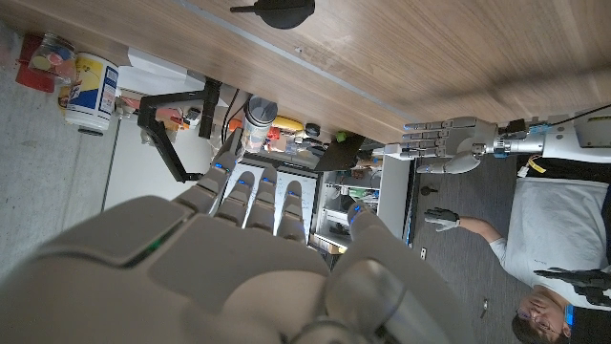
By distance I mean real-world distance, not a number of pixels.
distance from the spot at (326, 247) to the spot at (101, 99) is roughly 236.5 cm
As far as I can tell, the spot at (239, 148) is 74.9 cm from the camera.
The estimated depth of the spot at (443, 133) from the camera is 55.0 cm.
The nearer to the camera, of the spot at (509, 76) and the spot at (390, 174), is the spot at (509, 76).
Relative to the camera, the spot at (179, 55) sits at a depth of 53.3 cm.
In this photo, of the spot at (326, 247) and the spot at (101, 99), the more distant one is the spot at (326, 247).
Taking depth into account, the spot at (239, 148) and the spot at (509, 76) are 72.0 cm apart.
